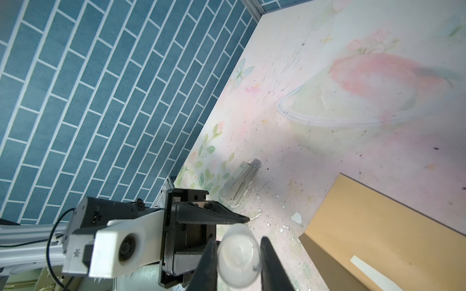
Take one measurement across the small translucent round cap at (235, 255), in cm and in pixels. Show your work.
Physical size ≈ 2.1 cm
Opposite edges: (217, 255), (260, 255)
Size in the image = 260 - 217 = 43 px
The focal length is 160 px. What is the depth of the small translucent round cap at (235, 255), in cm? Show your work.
Depth = focal length · physical size / size in the image = 160 · 2.1 / 43 = 7.8 cm
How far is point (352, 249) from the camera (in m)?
0.233
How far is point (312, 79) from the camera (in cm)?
36.9
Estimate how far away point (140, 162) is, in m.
0.649
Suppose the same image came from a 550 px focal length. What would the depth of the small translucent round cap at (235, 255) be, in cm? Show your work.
Depth = focal length · physical size / size in the image = 550 · 2.1 / 43 = 26.9 cm
